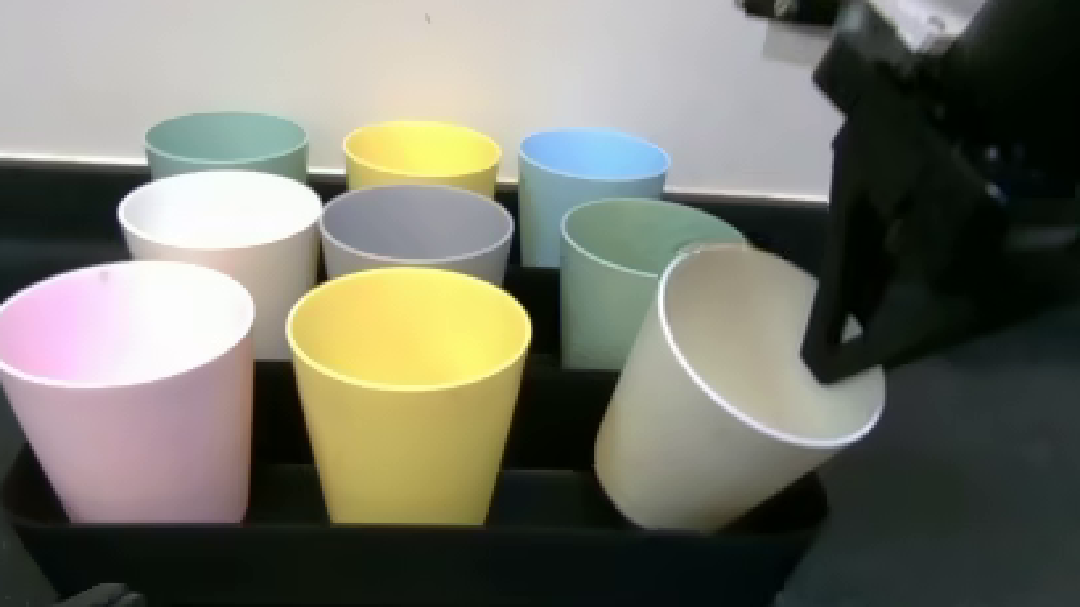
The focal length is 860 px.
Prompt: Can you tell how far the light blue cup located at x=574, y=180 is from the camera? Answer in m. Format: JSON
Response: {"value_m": 0.391}

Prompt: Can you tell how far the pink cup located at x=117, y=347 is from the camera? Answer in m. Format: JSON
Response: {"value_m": 0.286}

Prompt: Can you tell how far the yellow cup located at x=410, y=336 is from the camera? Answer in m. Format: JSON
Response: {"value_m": 0.293}

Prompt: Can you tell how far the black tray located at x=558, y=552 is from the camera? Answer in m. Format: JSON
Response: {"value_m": 0.269}

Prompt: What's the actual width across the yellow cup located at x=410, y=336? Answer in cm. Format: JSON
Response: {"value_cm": 6.3}

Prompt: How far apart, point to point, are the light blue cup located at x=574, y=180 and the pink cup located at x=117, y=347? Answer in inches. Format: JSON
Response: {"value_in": 8.2}

